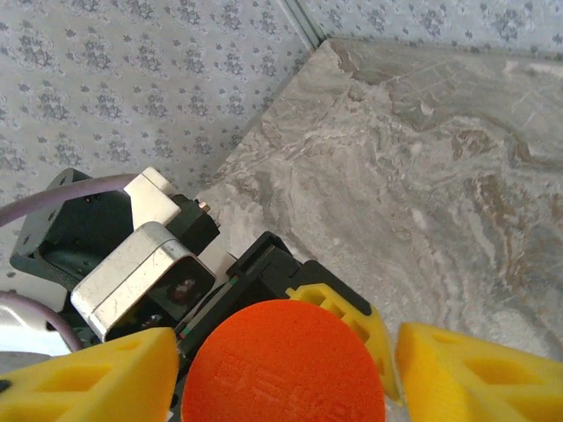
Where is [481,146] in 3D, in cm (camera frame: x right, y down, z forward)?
(24.9, -8.2, 42.7)

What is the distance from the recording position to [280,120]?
0.698 metres

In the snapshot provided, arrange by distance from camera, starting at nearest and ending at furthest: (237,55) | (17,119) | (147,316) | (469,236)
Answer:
1. (147,316)
2. (469,236)
3. (17,119)
4. (237,55)

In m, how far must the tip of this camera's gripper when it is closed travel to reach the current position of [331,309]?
0.068

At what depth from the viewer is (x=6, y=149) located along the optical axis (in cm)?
57.4

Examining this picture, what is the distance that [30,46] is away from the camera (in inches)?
21.09

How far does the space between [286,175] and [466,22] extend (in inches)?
13.90

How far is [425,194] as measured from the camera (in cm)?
43.9

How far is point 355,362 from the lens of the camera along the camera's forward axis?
3.22 inches

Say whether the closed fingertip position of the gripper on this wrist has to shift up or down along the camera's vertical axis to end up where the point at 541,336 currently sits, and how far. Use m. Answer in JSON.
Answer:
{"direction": "down", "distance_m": 0.078}

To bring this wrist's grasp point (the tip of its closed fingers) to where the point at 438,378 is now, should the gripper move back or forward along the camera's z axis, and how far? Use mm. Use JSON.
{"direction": "back", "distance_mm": 26}

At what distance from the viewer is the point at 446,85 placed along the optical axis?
50.4 centimetres

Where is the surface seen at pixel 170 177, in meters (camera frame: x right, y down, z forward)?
(-0.248, -0.076, 0.757)

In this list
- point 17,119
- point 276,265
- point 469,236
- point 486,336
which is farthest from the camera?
point 17,119

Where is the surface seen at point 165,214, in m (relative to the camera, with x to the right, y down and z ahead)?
(-0.048, 0.001, 0.141)

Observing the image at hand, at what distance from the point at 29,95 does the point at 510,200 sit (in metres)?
0.717

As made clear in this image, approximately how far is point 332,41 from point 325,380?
0.769 metres

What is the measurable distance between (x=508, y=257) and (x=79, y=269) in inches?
15.09

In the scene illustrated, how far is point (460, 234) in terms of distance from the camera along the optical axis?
391mm

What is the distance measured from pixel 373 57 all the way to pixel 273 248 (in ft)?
1.836

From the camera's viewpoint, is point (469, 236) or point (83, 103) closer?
point (469, 236)

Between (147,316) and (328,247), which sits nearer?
(147,316)

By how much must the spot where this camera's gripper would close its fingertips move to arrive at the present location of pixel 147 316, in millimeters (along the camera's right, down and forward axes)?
(-51, 3, 32)

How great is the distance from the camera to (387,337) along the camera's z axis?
0.489 ft

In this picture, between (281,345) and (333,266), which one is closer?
(281,345)

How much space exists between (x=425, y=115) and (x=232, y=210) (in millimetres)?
362

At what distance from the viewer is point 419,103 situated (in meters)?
0.516
